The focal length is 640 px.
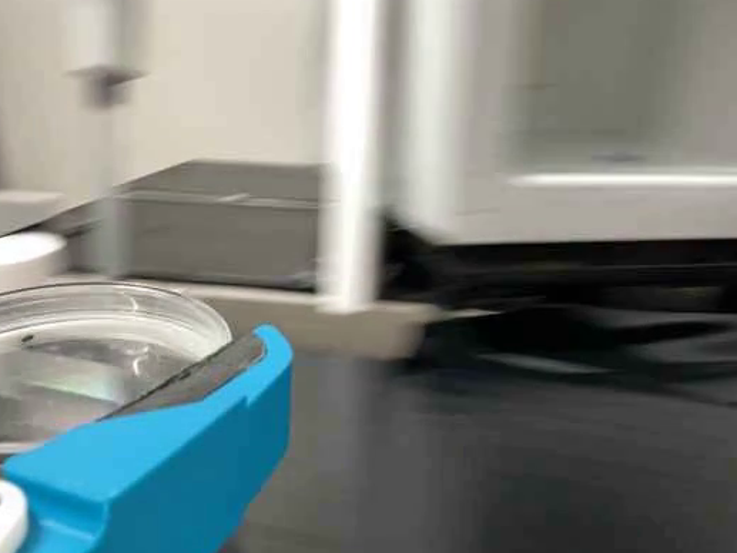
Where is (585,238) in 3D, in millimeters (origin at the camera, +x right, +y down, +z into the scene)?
(121, -21, 365)

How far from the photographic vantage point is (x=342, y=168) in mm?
334

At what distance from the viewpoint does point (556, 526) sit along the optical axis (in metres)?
0.213

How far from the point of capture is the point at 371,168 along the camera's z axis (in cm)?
35.0

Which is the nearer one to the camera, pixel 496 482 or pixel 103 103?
pixel 496 482

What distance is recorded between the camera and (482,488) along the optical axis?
0.229m

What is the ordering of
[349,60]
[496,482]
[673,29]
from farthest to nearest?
[673,29], [349,60], [496,482]

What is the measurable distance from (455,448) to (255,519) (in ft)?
0.272

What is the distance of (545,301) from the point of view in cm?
39.0

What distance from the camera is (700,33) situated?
534 mm

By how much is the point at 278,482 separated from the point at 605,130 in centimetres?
52.4

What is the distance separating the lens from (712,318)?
40.6 cm

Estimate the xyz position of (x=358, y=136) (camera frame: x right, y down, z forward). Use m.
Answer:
(-0.005, -0.073, 0.332)

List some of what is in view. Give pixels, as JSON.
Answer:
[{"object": "dish", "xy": [42, 368]}]

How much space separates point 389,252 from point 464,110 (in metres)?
0.098

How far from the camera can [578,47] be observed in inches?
23.93

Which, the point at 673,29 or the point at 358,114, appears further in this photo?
the point at 673,29

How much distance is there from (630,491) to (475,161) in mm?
173
